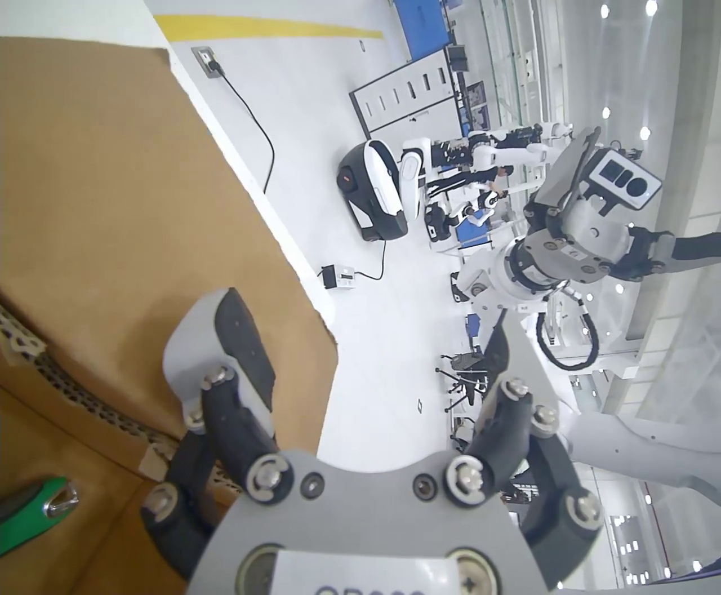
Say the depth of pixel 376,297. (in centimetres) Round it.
223
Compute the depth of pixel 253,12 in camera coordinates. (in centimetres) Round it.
138
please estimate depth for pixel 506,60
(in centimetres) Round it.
467
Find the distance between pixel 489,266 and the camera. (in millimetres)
327
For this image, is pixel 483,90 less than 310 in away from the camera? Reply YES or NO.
YES.
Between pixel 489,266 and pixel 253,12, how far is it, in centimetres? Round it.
204
